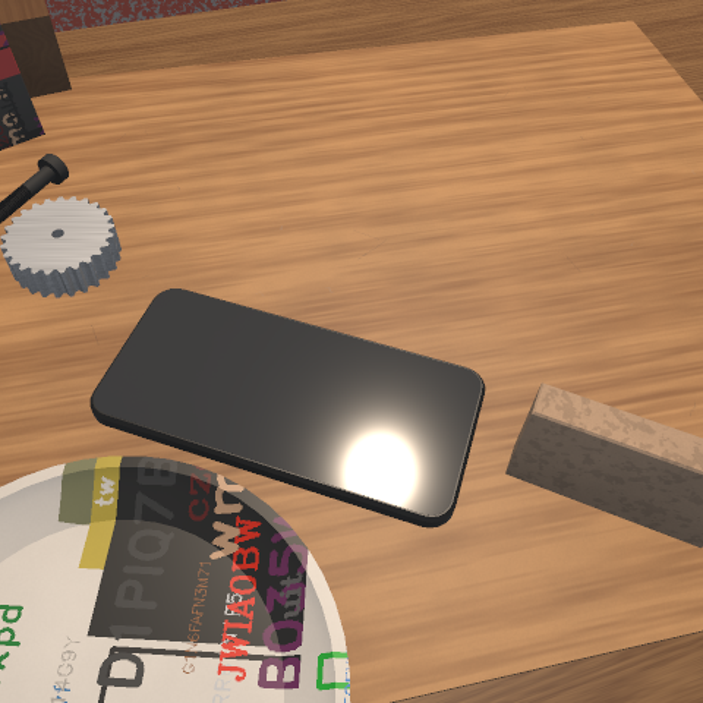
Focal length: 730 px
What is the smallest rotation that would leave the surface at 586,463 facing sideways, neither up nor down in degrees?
About 0 deg
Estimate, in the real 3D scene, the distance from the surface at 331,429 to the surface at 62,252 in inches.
About 5.9 inches
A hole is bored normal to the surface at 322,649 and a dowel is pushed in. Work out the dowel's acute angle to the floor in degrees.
About 53 deg
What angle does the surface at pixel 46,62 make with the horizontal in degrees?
About 90 deg
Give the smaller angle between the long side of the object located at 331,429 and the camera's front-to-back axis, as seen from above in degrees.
About 75 deg
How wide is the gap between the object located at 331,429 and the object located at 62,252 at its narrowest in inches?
About 1.2 inches
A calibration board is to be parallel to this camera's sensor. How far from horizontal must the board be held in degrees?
About 37 deg
